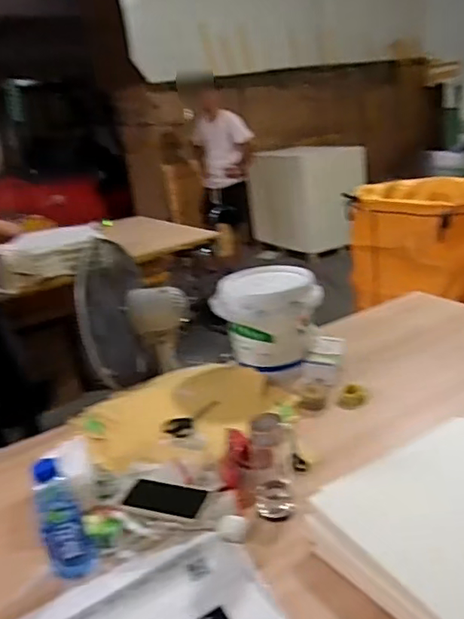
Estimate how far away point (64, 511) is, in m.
0.823
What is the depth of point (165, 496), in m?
0.988
